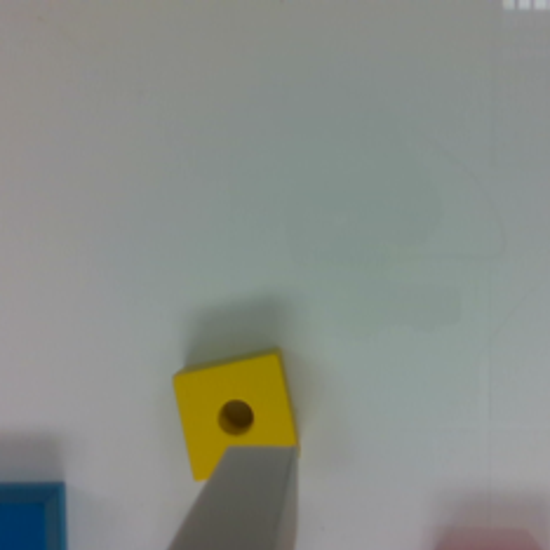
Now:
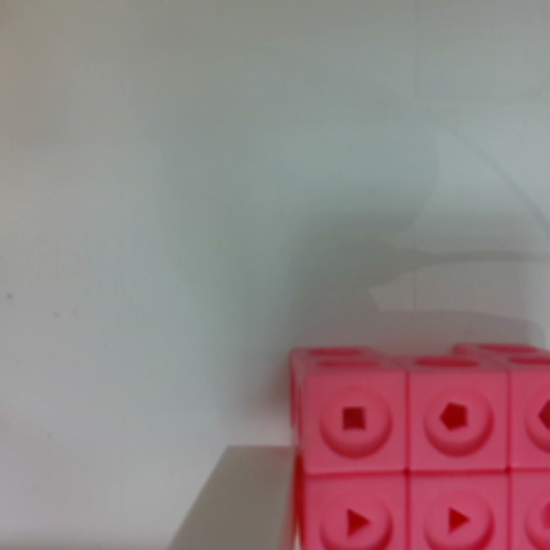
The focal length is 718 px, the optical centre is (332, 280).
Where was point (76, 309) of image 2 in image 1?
[334, 535]
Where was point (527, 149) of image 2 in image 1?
[549, 462]
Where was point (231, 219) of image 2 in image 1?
[405, 495]
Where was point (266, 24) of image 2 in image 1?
[424, 405]
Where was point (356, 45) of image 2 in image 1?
[465, 414]
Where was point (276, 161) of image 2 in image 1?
[426, 467]
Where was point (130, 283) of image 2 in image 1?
[359, 523]
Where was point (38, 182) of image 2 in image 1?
[320, 477]
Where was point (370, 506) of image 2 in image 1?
out of view
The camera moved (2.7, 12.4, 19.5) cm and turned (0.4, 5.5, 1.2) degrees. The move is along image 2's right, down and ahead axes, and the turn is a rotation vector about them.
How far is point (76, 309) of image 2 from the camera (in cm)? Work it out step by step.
In image 1: (334, 535)
Lens distortion: small
Corrected for the turn = (334, 535) rotated by (-0.4, -5.5, -1.2) degrees = (270, 542)
Disparity in y = 542 - 309 = 233 px
Pixels from centre = 542 - 280 = 262 px
Depth = (focal length * move down - pixels from centre * move ahead) / disparity = (718 * 12.4 - 262 * 19.5) / 233 = (8903.2 - 5109) / 233 = 3794.2 / 233 = 16.3 cm
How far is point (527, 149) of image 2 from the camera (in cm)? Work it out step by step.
In image 1: (549, 462)
Lens distortion: small
Corrected for the turn = (549, 462) rotated by (-0.4, -5.5, -1.2) degrees = (480, 459)
Disparity in y = 459 - 149 = 310 px
Pixels from centre = 459 - 280 = 179 px
Depth = (focal length * move down - pixels from centre * move ahead) / disparity = (718 * 12.4 - 179 * 19.5) / 310 = (8903.2 - 3490.5) / 310 = 5412.7 / 310 = 17.5 cm
